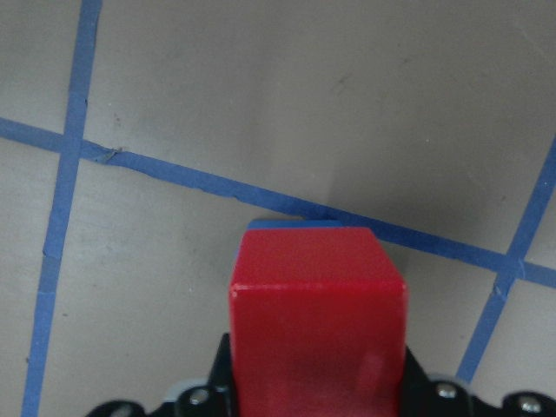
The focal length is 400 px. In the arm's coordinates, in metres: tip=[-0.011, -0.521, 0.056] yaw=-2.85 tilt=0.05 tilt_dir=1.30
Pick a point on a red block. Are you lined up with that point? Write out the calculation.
Red block: pixel (319, 294)
Spot straight below the gripper: (309, 353)
Error right in the picture ≈ 0.002 m
Error up in the picture ≈ 0.037 m
Picture right, in the arm's axes = (cos(yaw), sin(yaw)) = (cos(-2.85), sin(-2.85)) = (-0.958, -0.287)
Picture up, in the arm's axes = (-sin(yaw), cos(yaw)) = (0.287, -0.958)
Move = error right × picture right + error up × picture up = 0.002 × (-0.958, -0.287) + 0.037 × (0.287, -0.958) = (0.009, -0.036) m
Goal = tip + move = (-0.011, -0.521) + (0.009, -0.036) = (-0.002, -0.557) m
Length of the move = √(0.009² + (-0.036)²) = 0.037 m
Lined up (within 0.02 m)? 0.037 ≥ 0.02, so no
